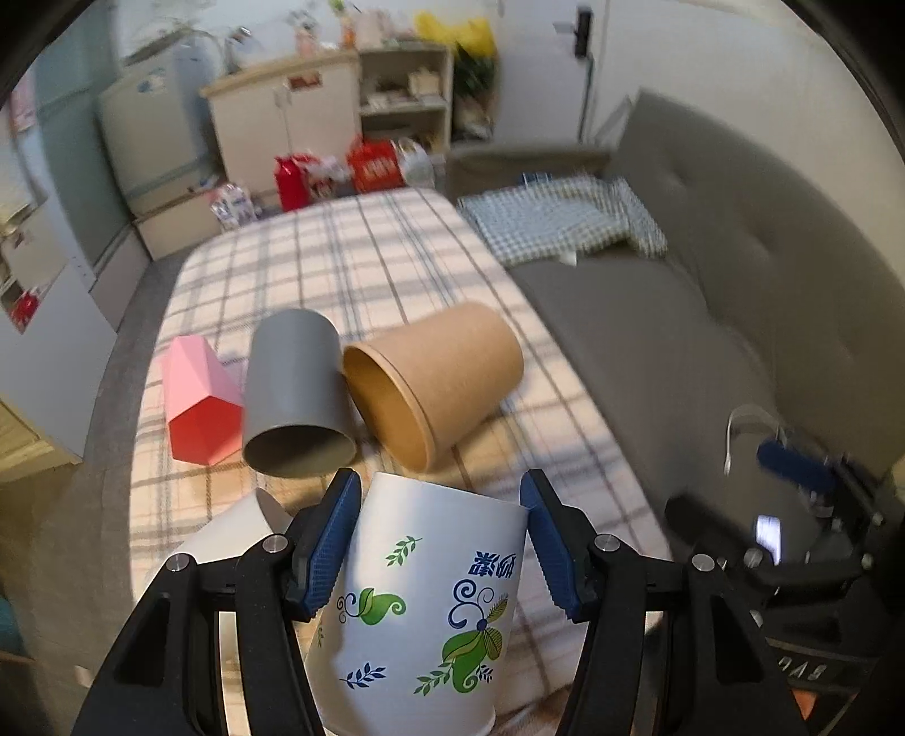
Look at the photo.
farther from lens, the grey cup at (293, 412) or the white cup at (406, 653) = grey cup
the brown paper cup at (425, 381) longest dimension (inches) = 4.6
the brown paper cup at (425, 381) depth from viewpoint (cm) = 17.3
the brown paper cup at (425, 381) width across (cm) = 7.3
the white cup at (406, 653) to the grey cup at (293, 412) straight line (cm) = 13.8
